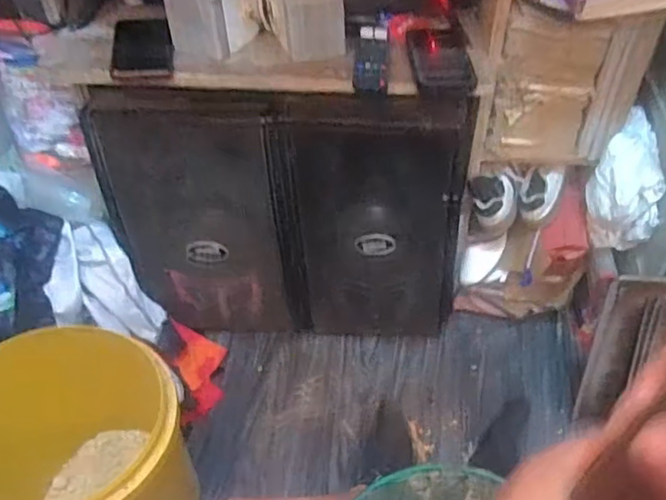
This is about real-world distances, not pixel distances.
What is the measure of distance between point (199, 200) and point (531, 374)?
2.265 feet

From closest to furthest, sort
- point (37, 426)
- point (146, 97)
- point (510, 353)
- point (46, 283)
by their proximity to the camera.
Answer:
point (37, 426)
point (146, 97)
point (46, 283)
point (510, 353)

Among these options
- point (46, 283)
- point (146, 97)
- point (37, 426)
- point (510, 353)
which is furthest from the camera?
point (510, 353)

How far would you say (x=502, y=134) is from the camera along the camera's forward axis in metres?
0.961

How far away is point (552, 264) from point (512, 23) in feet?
1.291

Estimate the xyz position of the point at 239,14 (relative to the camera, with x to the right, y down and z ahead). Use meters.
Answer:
(-0.117, -0.304, 0.879)

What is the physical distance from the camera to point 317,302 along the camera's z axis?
1136 mm

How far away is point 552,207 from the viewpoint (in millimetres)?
1007

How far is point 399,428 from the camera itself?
0.995m

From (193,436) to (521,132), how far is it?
0.750 meters

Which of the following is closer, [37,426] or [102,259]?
[37,426]

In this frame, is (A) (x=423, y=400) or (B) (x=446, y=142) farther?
(A) (x=423, y=400)

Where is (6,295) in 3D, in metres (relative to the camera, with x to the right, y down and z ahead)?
(-0.490, 0.078, 0.981)

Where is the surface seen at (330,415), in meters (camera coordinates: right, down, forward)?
(-0.002, 0.311, 1.086)

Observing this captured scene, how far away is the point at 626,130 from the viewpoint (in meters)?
0.982

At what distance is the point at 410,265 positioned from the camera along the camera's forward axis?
1061 millimetres

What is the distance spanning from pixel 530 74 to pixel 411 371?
55.8cm

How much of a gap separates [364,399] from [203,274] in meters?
0.366

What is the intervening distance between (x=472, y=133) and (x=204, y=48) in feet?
1.360

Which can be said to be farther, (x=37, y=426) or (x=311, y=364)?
(x=311, y=364)

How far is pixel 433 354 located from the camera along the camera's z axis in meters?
1.149

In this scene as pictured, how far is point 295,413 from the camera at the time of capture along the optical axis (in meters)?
1.094

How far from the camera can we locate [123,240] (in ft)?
3.423
